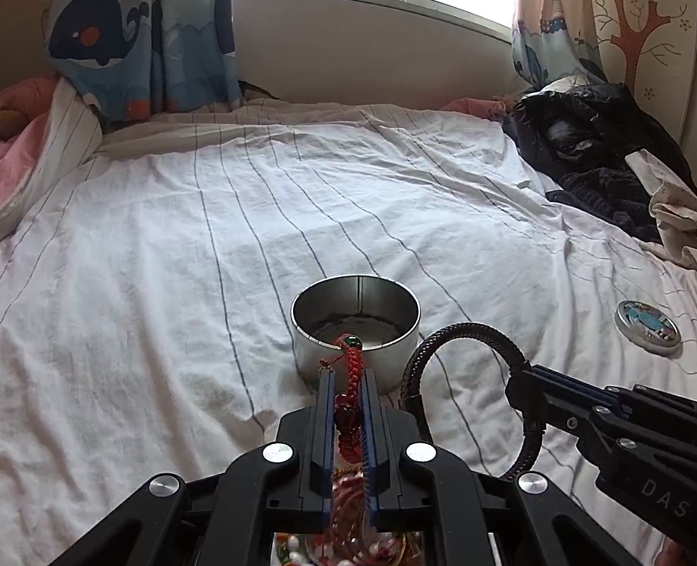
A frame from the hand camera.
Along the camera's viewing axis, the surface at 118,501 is 153 millimeters out.
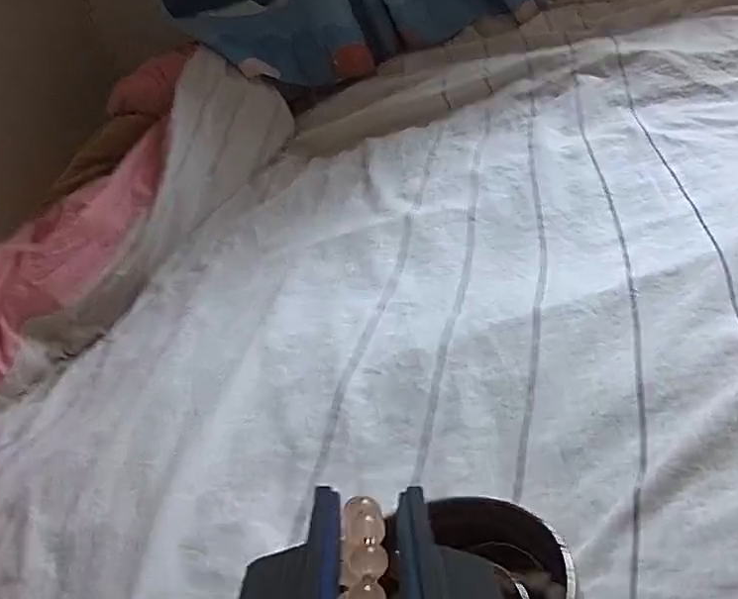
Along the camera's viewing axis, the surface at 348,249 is 519 millimeters out.
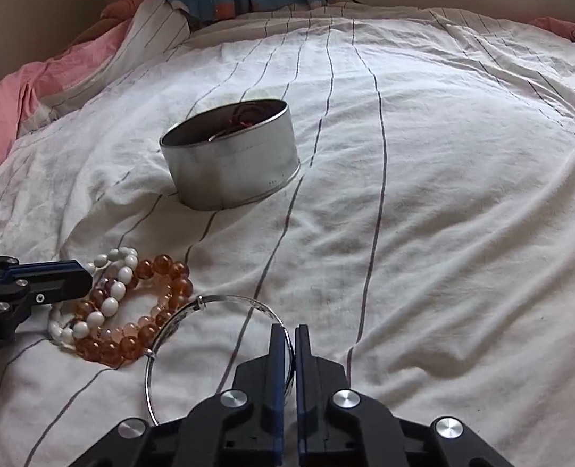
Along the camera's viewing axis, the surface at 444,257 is 158 millimeters out.
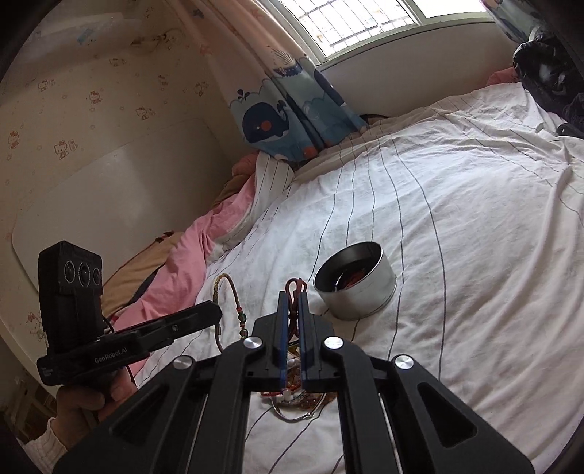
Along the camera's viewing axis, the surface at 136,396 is 45 millimeters out.
